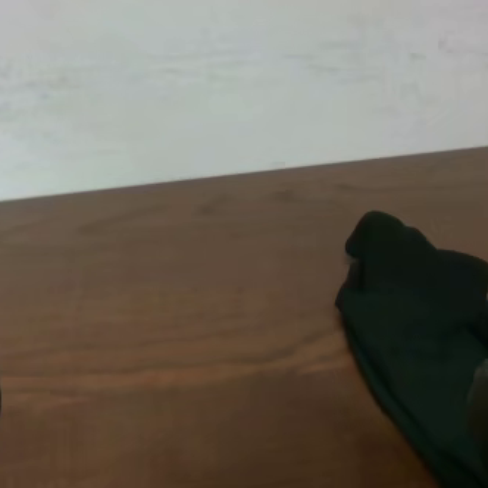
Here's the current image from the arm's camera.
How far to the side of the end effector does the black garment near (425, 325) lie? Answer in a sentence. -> The lateral move that lines the hand up with the black garment near (425, 325) is 12.3 centimetres to the right.
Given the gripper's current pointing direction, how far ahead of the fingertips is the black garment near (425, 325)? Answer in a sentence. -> For the fingertips to be even with the black garment near (425, 325), the arm must advance 18.2 centimetres.
